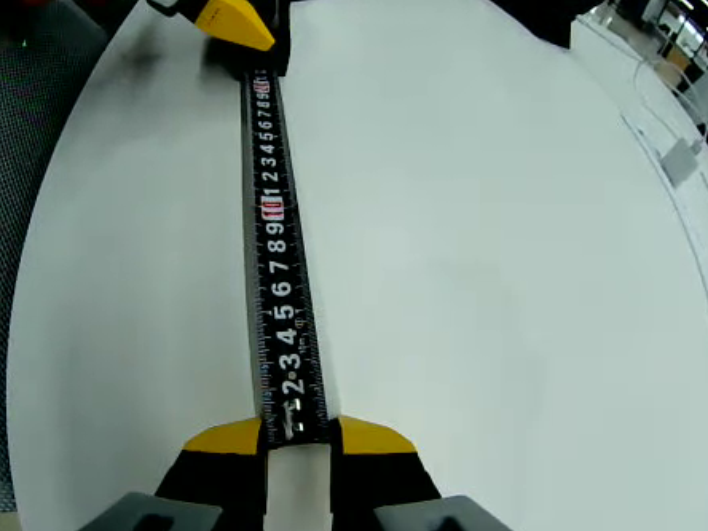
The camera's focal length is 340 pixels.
Q1. How far does the camera sit from the blade at <270, 246>?
A1. 133 millimeters.

Q2. How far does the camera sit from the spot at pixel <123, 442>?
A2. 108 millimeters.

Q3. How far does the camera sit from the spot at pixel <324, 252>?
A3. 155 millimeters.

Q4. How far does the camera sit from the spot at pixel <260, 249>?
A4. 131 millimeters.

Q5. How far does the camera sit from the spot at pixel <565, 141>?
A5. 218 millimeters.

Q6. How far does the camera sit from the spot at pixel <485, 0>?
A6. 315 millimeters.

